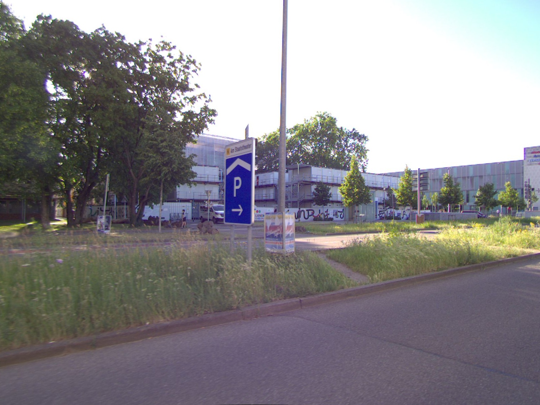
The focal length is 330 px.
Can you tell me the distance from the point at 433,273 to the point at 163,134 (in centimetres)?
1688

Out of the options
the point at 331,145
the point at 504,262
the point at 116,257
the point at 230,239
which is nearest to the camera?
the point at 116,257

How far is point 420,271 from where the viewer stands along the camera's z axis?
22.7ft

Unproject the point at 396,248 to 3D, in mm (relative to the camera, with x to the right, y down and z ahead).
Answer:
(2821, 978, 7538)

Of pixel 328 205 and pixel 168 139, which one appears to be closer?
pixel 168 139

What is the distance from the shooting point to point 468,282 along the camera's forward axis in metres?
6.57

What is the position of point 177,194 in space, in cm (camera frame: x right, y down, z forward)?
(-1476, -128, 5228)

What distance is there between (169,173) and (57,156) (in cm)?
766

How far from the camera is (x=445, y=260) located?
7.99m

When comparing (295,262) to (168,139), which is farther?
(168,139)

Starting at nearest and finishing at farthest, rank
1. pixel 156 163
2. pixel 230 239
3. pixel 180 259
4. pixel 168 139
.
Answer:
1. pixel 180 259
2. pixel 230 239
3. pixel 156 163
4. pixel 168 139

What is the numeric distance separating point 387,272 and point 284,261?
2.12 meters

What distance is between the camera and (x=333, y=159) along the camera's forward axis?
69.9 m

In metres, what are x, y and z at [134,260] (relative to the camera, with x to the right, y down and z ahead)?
(-2.63, 1.07, 6.34)

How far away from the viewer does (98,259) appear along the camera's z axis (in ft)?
16.1

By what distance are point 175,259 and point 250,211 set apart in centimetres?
156

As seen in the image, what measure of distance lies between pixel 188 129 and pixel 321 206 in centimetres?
3182

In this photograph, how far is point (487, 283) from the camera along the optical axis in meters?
6.48

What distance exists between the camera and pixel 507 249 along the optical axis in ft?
33.1

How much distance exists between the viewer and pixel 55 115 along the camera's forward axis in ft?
69.7

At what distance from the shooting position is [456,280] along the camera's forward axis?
6646 millimetres

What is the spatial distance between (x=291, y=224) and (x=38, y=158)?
61.3 ft

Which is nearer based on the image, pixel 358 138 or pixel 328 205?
pixel 328 205
